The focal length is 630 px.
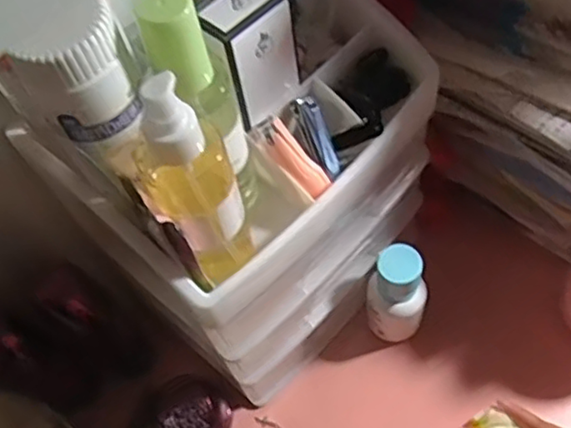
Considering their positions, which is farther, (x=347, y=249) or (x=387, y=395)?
(x=387, y=395)

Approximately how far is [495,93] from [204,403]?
1.072 feet

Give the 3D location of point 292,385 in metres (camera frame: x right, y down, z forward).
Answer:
(0.006, 0.155, 0.564)

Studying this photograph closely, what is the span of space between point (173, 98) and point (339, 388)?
0.350 meters

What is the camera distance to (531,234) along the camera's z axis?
59.6cm

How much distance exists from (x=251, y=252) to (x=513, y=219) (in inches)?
12.02

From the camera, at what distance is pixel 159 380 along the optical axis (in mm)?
591

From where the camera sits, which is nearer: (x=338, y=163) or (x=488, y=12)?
(x=338, y=163)

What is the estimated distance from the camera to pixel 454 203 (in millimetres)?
613

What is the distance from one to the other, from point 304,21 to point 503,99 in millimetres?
156

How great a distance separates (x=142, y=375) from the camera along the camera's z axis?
593 millimetres

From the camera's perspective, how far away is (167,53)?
31.8 centimetres

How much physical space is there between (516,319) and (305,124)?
292 mm

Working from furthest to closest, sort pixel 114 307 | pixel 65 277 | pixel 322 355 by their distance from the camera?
pixel 322 355
pixel 114 307
pixel 65 277

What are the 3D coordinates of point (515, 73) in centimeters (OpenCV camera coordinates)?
(16.6, -10.0, 46.1)

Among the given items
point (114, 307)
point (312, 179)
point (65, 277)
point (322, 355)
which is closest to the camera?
point (312, 179)

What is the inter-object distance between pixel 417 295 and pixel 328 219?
5.94 inches

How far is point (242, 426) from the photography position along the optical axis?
0.548 metres

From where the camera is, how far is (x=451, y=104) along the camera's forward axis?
501mm

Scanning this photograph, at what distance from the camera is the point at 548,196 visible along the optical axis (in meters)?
0.536

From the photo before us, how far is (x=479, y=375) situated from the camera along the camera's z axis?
0.550 m

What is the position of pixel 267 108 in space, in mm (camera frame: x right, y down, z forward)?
(-11, -66, 411)

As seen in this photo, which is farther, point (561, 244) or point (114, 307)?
point (561, 244)
